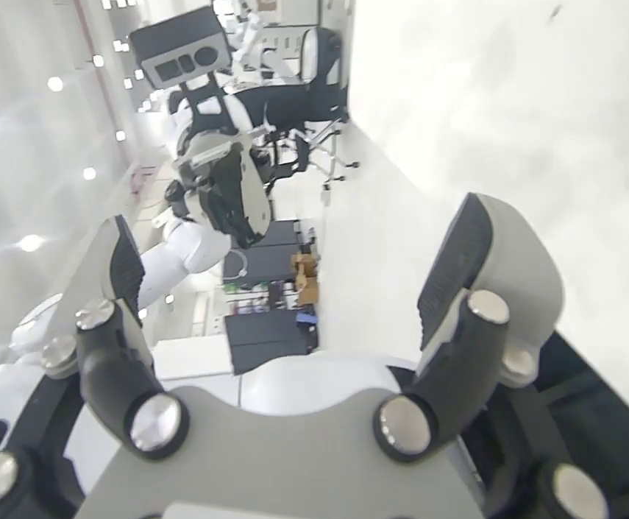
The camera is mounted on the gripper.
[request] Of the two, the surface at (x=363, y=166) and the surface at (x=269, y=342), which is closest to the camera? Answer in JSON.
[reply] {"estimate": "surface at (x=363, y=166)"}
[request] what is distance of the surface at (x=307, y=323) to the camera
[meters] Answer in JSON.
[reply] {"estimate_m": 4.85}
[request] Is the separation between the surface at (x=190, y=300) and the camera under 4 m? Answer in JSON.
[reply] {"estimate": false}
[request] checking depth order, the surface at (x=391, y=301) or the surface at (x=49, y=250) nearer the camera? Answer in JSON.
[reply] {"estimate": "surface at (x=391, y=301)"}
[request] Quick one: depth of the surface at (x=432, y=142)? [meters] Answer in JSON.
[reply] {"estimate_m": 0.39}
